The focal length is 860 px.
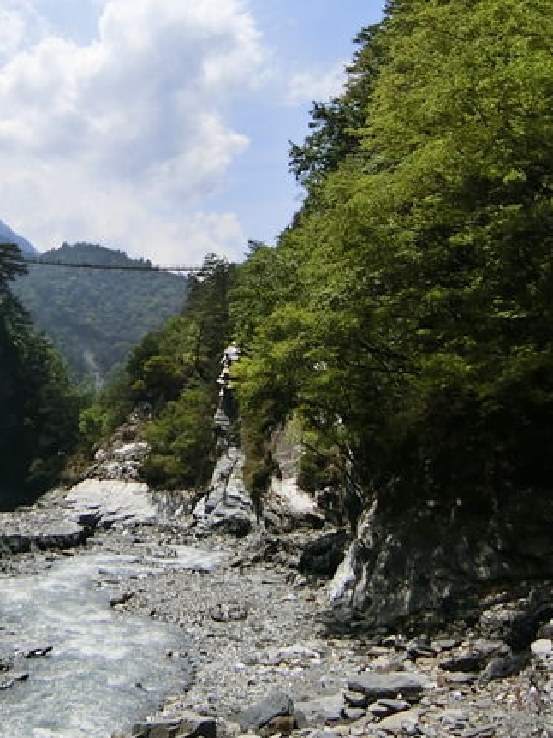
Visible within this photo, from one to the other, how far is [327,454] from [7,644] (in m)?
13.4

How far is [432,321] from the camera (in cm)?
1592

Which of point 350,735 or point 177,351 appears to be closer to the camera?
point 350,735

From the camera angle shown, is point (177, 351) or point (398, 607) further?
point (177, 351)

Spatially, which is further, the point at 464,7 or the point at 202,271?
the point at 202,271

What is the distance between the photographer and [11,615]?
18883mm

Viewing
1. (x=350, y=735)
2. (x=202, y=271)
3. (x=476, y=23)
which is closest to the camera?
(x=350, y=735)

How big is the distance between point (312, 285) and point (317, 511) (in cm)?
1546

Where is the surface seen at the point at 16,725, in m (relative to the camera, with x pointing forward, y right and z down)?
(11.16, -3.22, 4.21)

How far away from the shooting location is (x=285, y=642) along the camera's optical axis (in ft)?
53.3

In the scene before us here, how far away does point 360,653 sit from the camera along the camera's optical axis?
1461 centimetres

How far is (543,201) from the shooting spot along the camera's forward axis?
14.4 metres

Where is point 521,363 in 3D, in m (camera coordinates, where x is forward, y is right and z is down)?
(14.11, 3.60, -0.22)

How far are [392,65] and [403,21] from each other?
258 cm

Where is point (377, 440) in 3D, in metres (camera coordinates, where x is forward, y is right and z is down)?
(17.92, 1.84, 1.23)

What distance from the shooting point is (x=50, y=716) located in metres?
11.6

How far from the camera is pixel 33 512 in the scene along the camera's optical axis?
182 ft

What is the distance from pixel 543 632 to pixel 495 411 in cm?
495

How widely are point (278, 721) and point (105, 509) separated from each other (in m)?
54.7

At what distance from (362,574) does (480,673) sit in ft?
20.9

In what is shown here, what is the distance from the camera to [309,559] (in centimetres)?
2543

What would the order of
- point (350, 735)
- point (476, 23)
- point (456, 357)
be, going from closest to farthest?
point (350, 735)
point (456, 357)
point (476, 23)

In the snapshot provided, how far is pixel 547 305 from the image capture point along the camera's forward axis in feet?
46.0
